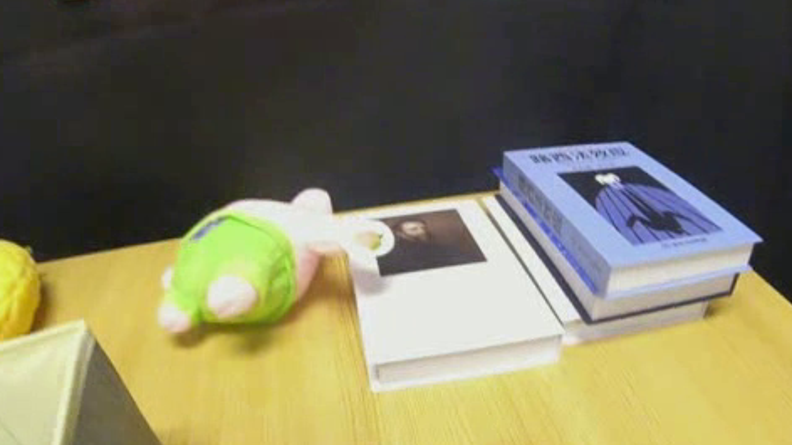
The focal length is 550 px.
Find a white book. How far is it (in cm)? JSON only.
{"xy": [455, 319], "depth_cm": 45.0}
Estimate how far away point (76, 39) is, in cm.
60.8
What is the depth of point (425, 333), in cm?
44.1
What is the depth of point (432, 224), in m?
0.608
